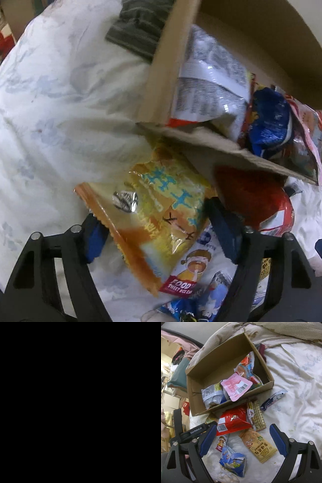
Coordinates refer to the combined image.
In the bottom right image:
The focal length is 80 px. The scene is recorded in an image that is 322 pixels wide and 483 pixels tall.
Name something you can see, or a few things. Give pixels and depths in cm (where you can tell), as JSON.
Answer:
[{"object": "pink pouch", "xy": [236, 386], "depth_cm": 18.9}, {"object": "beige blanket", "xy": [283, 333]}, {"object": "dark blue bar", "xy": [273, 398], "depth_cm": 19.2}, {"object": "red packet", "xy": [233, 420], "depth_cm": 18.1}, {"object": "tan peanut packet", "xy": [258, 446], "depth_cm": 17.4}, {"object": "torn blue-white bag", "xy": [232, 461], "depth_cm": 15.0}]

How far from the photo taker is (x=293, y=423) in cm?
15.4

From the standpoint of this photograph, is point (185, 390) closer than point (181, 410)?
No

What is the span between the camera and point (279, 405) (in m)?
0.192

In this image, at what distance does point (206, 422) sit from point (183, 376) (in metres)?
0.572

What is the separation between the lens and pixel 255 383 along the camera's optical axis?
17.4 cm

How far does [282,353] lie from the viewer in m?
0.222

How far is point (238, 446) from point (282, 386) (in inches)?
9.01

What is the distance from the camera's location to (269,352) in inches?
9.36

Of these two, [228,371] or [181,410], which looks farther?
[228,371]

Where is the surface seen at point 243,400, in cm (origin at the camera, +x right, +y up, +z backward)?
(0.6, 0.8, -25.3)

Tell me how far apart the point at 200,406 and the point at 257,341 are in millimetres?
454

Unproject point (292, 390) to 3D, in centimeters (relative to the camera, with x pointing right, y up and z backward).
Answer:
(14.7, 3.6, -18.2)

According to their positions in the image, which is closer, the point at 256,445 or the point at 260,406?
the point at 256,445

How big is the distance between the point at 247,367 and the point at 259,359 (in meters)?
0.041

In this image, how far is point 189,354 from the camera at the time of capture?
0.656 m

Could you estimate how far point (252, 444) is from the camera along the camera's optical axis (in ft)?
0.601

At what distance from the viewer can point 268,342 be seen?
0.272 metres
